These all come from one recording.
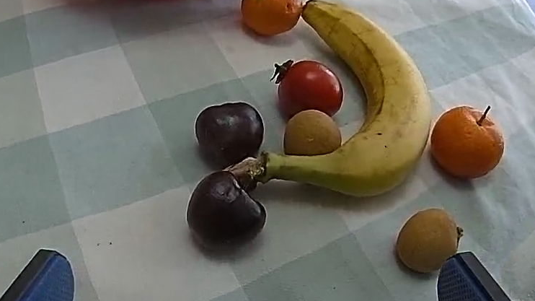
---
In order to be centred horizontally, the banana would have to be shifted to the left.
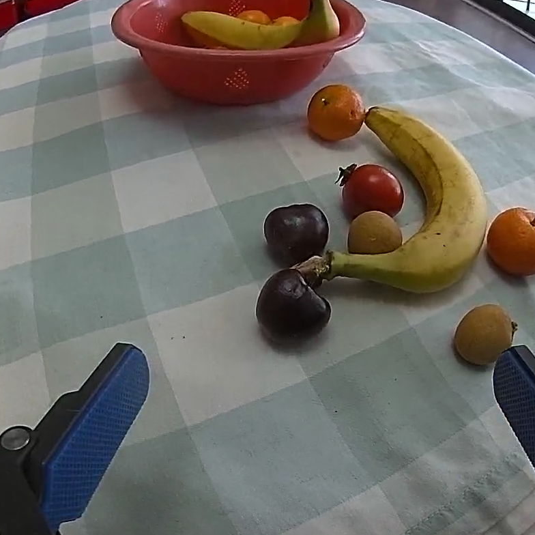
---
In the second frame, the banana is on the right.
